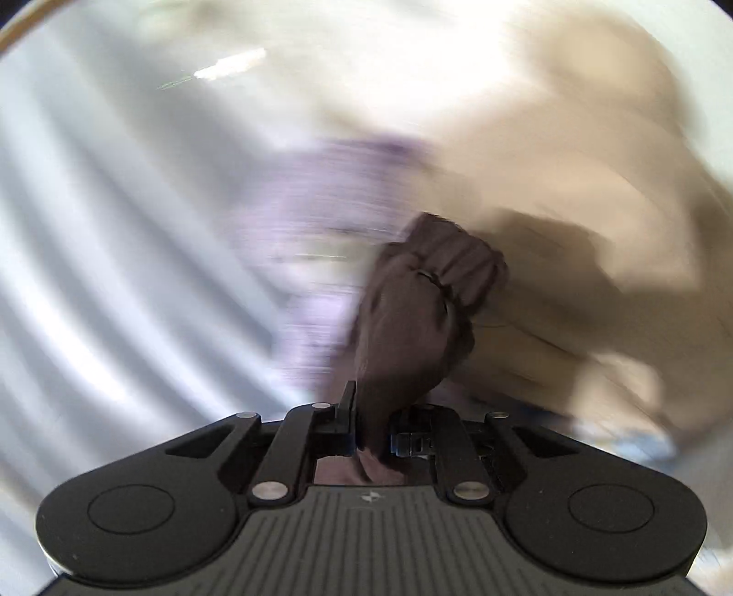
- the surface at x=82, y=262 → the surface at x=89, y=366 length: 5.9 inches.
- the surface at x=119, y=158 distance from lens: 13.5 inches.
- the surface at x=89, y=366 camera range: 14.4 inches.
